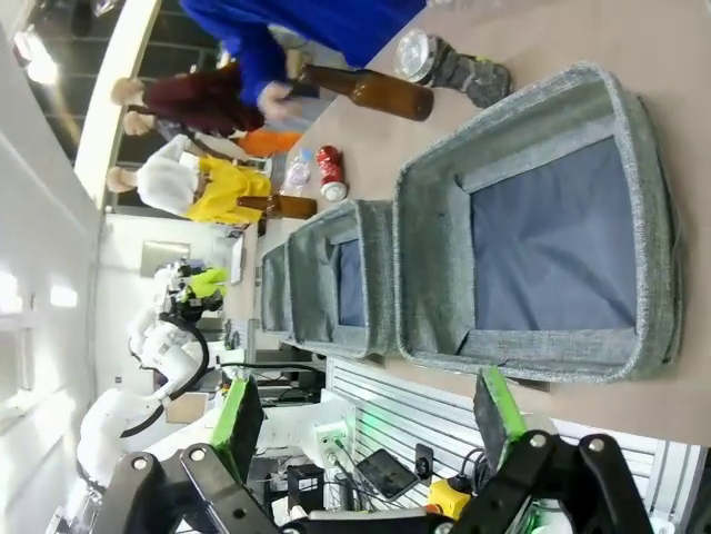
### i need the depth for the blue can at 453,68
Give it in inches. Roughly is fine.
14 inches

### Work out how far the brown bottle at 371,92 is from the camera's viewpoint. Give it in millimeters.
507 millimeters

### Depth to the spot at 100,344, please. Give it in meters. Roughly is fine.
4.94 meters

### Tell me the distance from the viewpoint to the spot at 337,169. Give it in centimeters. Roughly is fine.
81 centimeters

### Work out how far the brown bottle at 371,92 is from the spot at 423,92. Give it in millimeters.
84 millimeters

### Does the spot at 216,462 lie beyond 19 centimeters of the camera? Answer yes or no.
No

